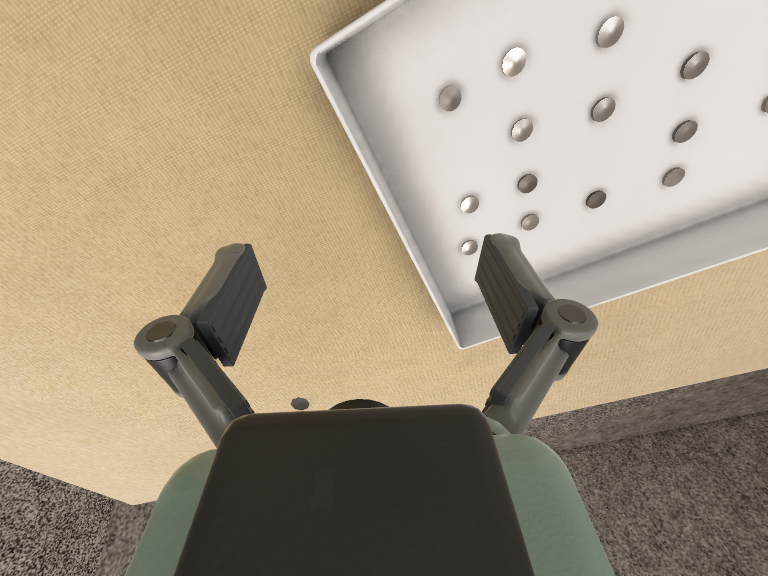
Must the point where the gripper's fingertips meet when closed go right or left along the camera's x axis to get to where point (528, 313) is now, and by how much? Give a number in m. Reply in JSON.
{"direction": "right", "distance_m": 0.052}

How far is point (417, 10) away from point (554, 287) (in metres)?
0.33

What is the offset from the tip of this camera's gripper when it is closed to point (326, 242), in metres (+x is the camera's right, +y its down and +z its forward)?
(-0.063, -0.042, 0.231)

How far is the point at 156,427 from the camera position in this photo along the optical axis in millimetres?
613

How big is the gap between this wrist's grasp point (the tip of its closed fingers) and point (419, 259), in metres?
0.20

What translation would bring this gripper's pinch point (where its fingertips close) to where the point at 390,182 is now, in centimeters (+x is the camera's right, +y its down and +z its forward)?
(1.3, -9.9, 18.6)

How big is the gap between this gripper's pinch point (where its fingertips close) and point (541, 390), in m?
0.08

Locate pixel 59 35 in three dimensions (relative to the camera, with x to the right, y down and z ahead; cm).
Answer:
(-25.5, -19.9, 24.1)

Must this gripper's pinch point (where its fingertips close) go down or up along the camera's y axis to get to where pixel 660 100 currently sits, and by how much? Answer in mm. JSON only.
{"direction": "up", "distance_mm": 162}

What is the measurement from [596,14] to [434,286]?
0.27m

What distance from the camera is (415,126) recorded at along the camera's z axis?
0.29 meters

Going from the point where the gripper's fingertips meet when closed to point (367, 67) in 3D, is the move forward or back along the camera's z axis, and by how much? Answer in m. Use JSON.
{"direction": "forward", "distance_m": 0.124}

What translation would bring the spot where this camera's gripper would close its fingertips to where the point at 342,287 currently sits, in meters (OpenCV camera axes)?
(-0.049, 0.011, 0.275)

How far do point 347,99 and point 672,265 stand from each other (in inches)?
15.38

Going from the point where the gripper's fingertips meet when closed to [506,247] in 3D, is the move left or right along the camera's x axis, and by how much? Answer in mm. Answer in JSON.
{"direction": "right", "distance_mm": 54}

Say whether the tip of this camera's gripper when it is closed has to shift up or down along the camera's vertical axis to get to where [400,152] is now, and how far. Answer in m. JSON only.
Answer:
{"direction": "up", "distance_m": 0.122}

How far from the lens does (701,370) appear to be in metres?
0.57

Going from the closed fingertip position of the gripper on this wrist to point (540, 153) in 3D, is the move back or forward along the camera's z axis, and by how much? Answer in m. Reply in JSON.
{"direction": "forward", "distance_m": 0.174}

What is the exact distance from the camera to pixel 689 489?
204.8cm

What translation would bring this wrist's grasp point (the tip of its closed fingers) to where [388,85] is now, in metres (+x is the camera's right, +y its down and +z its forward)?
(0.010, -0.165, 0.133)
